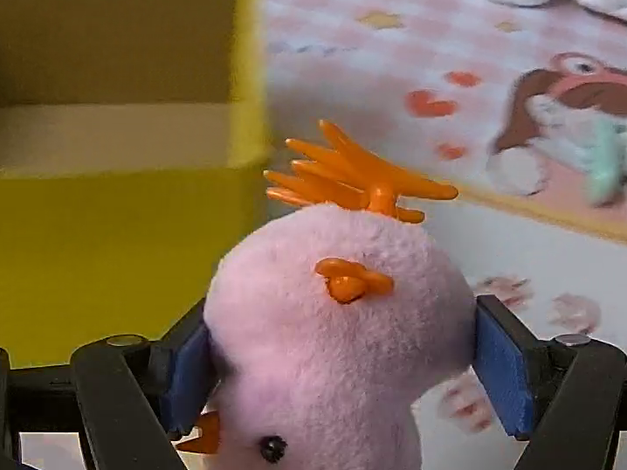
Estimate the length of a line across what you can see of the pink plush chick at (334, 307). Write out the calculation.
Physical size ≈ 5.3 cm
Edge pixels: (205, 304), (474, 311)
Size in the image = √((474 − 205)² + (311 − 304)²) = 269 px
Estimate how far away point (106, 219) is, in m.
0.185
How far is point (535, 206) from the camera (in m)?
0.359
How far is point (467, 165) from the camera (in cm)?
38.2
